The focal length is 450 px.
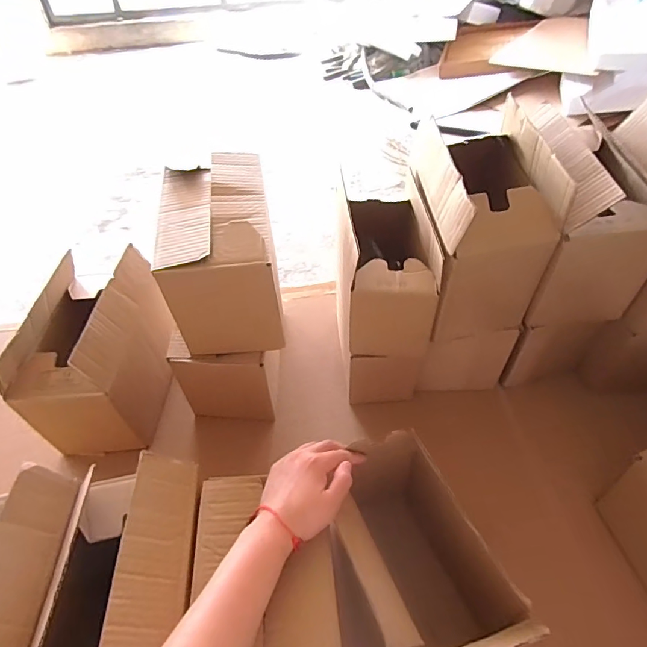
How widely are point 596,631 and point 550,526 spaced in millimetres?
112

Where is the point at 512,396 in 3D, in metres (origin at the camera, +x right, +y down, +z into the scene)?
(0.308, 0.118, 0.738)

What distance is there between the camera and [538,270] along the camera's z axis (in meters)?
0.542

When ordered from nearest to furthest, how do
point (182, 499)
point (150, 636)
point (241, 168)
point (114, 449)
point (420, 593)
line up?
point (150, 636)
point (182, 499)
point (420, 593)
point (241, 168)
point (114, 449)

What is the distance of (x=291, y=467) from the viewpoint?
0.467 m

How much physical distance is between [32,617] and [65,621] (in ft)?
0.092

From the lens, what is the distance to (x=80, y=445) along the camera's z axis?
2.194 ft

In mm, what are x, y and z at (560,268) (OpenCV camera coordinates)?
(328, -76, 627)

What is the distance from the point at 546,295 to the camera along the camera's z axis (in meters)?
0.660

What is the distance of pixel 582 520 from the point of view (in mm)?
586

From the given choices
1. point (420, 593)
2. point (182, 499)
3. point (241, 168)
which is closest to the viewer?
point (182, 499)

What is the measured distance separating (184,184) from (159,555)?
440 millimetres

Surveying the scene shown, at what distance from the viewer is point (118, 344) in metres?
0.603

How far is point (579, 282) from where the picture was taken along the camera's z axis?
2.037ft

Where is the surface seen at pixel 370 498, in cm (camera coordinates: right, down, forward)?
(6.1, 22.6, 58.5)

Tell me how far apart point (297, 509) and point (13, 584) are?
259 millimetres

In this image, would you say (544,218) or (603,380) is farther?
(603,380)

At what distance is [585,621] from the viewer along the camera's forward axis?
52.0cm

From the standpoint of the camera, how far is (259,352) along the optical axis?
0.611 meters

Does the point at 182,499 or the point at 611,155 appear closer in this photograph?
the point at 182,499

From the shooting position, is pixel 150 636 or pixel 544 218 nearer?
pixel 150 636

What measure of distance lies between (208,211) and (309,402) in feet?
1.157

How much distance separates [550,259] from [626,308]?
0.167 metres
